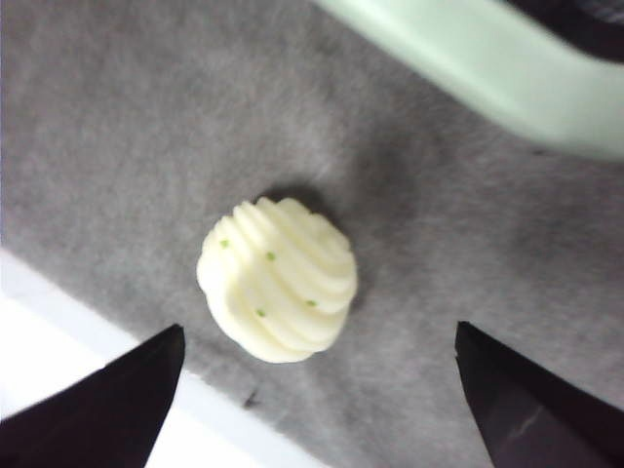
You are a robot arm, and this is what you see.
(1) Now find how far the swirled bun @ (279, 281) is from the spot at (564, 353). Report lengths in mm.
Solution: 107 mm
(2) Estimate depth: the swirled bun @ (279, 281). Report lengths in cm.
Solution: 13.4 cm
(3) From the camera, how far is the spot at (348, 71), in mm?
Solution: 149 mm
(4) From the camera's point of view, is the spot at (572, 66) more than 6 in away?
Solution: no
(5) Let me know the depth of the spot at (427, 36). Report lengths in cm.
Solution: 9.7 cm
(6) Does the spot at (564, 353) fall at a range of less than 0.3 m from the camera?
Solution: yes
